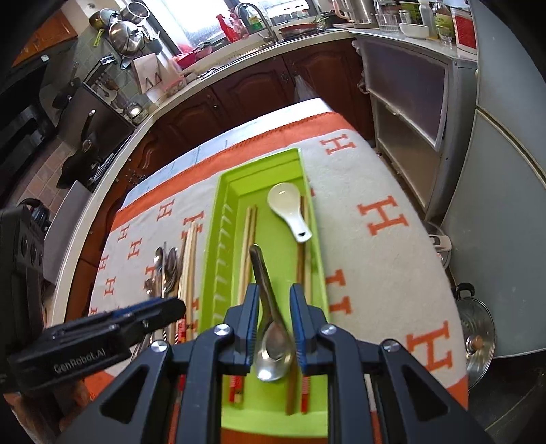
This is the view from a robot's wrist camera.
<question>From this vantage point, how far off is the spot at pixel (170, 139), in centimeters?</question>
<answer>97.3</answer>
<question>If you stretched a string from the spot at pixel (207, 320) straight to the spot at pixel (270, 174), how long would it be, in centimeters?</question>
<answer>20.3</answer>
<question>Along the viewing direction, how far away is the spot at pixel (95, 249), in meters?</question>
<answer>0.479</answer>
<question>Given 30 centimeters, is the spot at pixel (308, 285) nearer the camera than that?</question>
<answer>Yes.</answer>
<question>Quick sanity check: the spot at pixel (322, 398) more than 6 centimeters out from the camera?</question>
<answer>Yes.</answer>
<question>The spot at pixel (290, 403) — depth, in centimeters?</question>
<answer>14.2</answer>
